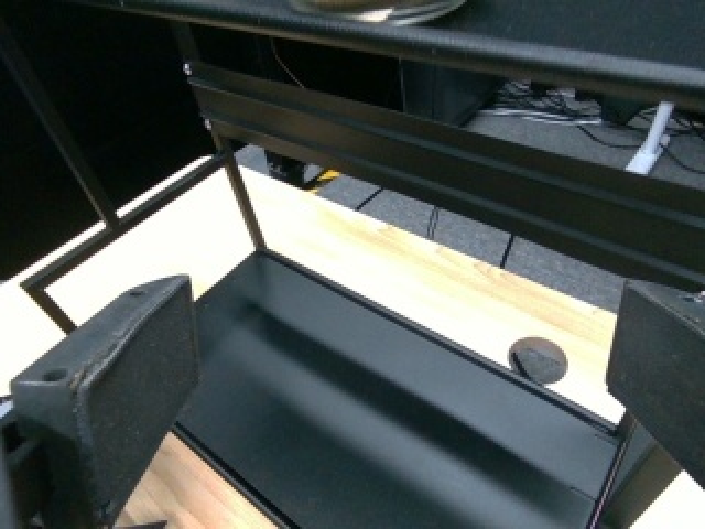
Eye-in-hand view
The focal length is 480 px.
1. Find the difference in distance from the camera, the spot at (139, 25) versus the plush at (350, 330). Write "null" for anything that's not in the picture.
null
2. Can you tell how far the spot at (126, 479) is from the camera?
It's roughly 7.2 centimeters from the lens.
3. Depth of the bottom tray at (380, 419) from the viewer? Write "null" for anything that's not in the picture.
Somewhere near 36.7 centimeters.
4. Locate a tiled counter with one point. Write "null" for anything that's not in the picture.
null
